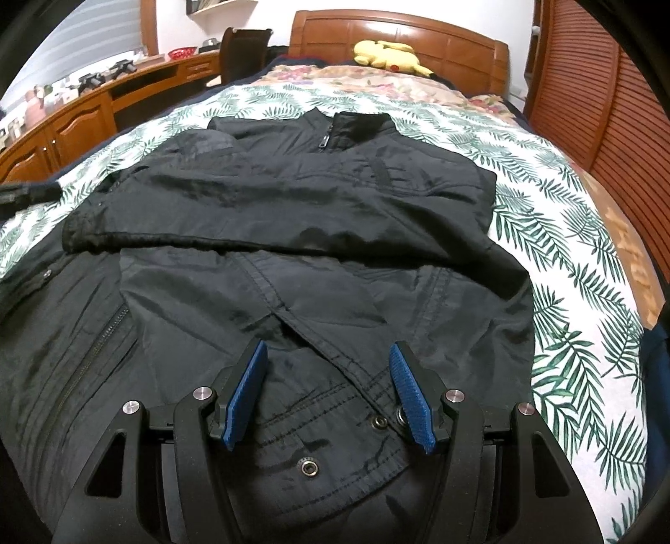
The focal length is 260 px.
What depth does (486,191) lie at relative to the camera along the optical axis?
23.4cm

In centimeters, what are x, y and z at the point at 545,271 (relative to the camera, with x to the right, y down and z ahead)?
(23.7, -0.6, 20.6)

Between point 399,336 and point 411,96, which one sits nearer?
point 399,336

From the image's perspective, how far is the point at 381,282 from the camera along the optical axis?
0.555ft

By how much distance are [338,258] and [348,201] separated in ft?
0.149

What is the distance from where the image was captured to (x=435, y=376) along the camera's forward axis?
86 millimetres

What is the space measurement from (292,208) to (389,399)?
15.3cm

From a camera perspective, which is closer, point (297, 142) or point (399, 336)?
point (399, 336)

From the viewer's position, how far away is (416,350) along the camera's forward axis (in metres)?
0.135

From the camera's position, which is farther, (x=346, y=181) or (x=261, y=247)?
(x=346, y=181)

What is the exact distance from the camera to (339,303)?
0.151 metres

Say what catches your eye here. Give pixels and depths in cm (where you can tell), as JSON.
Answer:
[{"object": "wooden headboard", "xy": [418, 37]}, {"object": "yellow plush toy", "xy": [389, 52]}, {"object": "palm-leaf bedspread", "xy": [557, 250]}, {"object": "black jacket", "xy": [292, 201], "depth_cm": 20.0}]

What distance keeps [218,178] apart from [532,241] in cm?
35.3

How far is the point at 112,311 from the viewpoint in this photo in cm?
13.5

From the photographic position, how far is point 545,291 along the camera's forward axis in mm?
189

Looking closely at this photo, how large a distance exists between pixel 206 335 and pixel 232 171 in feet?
0.668

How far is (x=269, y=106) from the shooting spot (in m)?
0.529

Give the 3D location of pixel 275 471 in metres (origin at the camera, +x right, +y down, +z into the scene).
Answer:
(-0.021, 0.080, 0.082)
